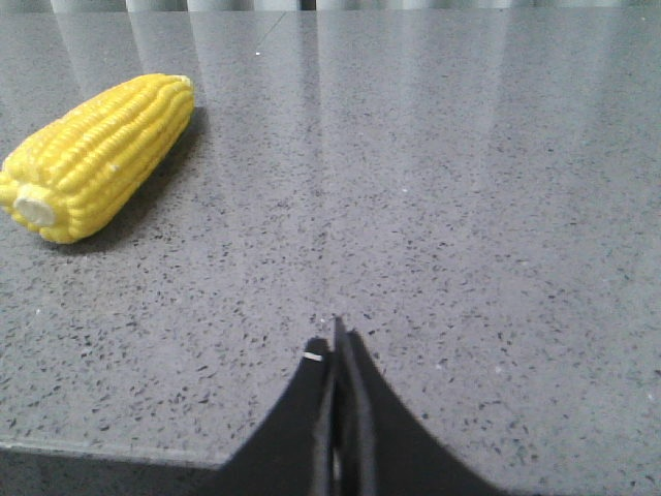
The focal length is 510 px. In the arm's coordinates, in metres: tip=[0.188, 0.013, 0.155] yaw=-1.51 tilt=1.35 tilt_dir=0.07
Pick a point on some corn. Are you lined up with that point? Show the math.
Corn: pixel (74, 173)
Spot straight below the gripper: (350, 490)
Gap right in the image ≈ -0.113 m
Gap up in the image ≈ 0.119 m
Image right, in the arm's axes = (cos(yaw), sin(yaw)) = (cos(-1.51), sin(-1.51)) = (0.061, -0.998)
Image up, in the arm's axes = (-sin(yaw), cos(yaw)) = (0.998, 0.061)
Move = gap right * image right + gap up * image up = -0.113 * (0.061, -0.998) + 0.119 * (0.998, 0.061) = (0.112, 0.120) m
Target = tip + move = (0.188, 0.013) + (0.112, 0.120) = (0.300, 0.133) m
Length of the move = sqrt(0.112^2 + 0.120^2) = 0.164 m
Lined up (within 0.02 m)? 0.164 >= 0.02, so no
